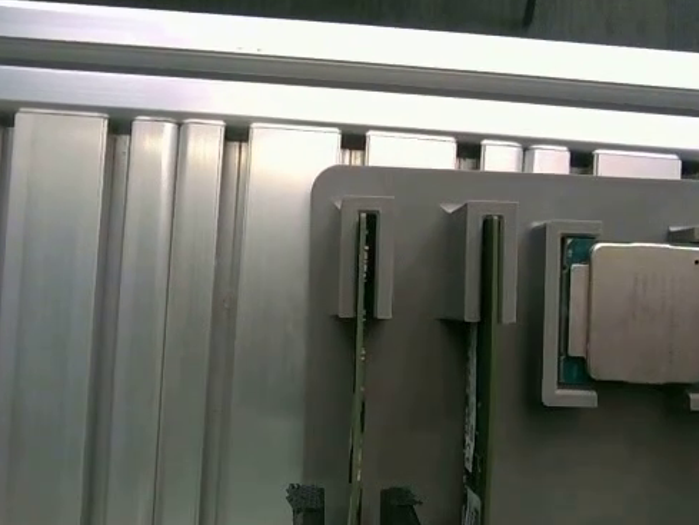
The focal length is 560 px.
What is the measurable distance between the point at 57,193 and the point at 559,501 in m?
0.195

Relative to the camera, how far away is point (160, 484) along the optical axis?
0.179 meters

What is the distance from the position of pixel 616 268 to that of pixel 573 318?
0.020 metres

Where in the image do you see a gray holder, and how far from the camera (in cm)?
(419, 418), 18.1 cm

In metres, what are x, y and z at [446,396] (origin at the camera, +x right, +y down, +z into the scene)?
(0.031, 0.044, 0.182)

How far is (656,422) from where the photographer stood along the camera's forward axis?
0.188 metres

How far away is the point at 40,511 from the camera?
0.575ft

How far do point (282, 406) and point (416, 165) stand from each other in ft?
0.306

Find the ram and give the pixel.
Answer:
(362, 375)

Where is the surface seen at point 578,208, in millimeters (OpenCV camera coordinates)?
(76, -18, 192)

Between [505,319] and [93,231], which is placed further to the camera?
[93,231]

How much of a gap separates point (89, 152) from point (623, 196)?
180 millimetres

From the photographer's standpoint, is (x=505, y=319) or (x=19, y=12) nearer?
(x=505, y=319)

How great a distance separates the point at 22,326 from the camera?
180 millimetres

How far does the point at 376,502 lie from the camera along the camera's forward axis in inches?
6.96

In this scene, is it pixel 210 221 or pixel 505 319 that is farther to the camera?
pixel 210 221

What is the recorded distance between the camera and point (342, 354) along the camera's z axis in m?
0.183

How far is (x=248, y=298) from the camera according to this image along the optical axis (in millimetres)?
186

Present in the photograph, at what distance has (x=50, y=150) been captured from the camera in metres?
0.185
